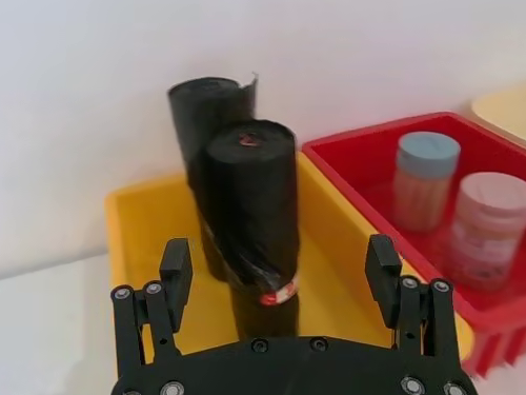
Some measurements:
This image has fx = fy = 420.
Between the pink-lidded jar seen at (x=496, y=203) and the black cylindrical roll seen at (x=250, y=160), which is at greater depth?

pink-lidded jar

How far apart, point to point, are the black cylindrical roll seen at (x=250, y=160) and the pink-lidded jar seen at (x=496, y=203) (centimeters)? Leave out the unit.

19.1

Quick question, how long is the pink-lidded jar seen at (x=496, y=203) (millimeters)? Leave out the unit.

89

